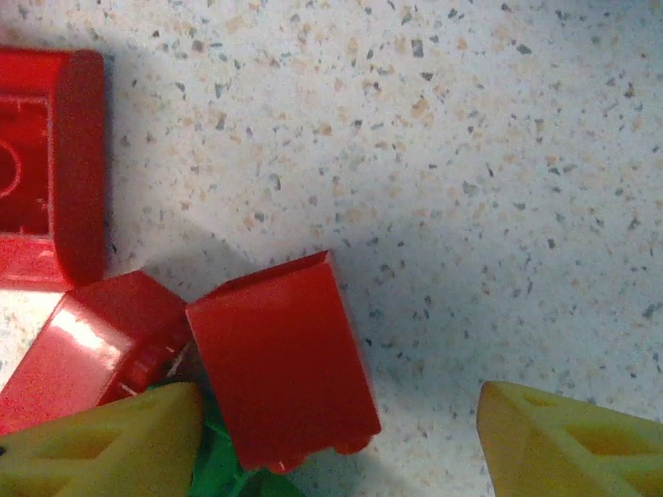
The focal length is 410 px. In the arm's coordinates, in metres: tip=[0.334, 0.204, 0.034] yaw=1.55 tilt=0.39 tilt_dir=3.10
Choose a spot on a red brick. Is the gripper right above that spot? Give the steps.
Red brick: pixel (281, 374)
Spot straight below the gripper: (339, 403)
Gap right in the picture: about -0.012 m
Gap up in the picture: about 0.010 m
Picture right, in the arm's axes = (cos(yaw), sin(yaw)) = (cos(1.55), sin(1.55)) = (0.021, 1.000)
Picture up, in the arm's axes = (-sin(yaw), cos(yaw)) = (-1.000, 0.021)
Move = gap right * picture right + gap up * picture up = -0.012 * (0.021, 1.000) + 0.010 * (-1.000, 0.021) = (-0.010, -0.012) m
Goal = tip + move = (0.334, 0.204) + (-0.010, -0.012) = (0.324, 0.192) m
Distance to move = sqrt((-0.010)^2 + (-0.012)^2) = 0.016 m
Lined up (within 0.02 m)? 0.016 < 0.02, so yes
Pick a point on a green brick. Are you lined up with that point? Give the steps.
Green brick: pixel (223, 471)
Spot straight below the gripper: (339, 403)
Gap right in the picture: about -0.030 m
Gap up in the picture: about -0.022 m
Picture right, in the arm's axes = (cos(yaw), sin(yaw)) = (cos(1.55), sin(1.55)) = (0.021, 1.000)
Picture up, in the arm's axes = (-sin(yaw), cos(yaw)) = (-1.000, 0.021)
Move = gap right * picture right + gap up * picture up = -0.030 * (0.021, 1.000) + (-0.022) * (-1.000, 0.021) = (0.021, -0.030) m
Goal = tip + move = (0.334, 0.204) + (0.021, -0.030) = (0.355, 0.174) m
Distance to move = sqrt(0.021^2 + (-0.030)^2) = 0.037 m
Lined up (within 0.02 m)? 0.037 >= 0.02, so no
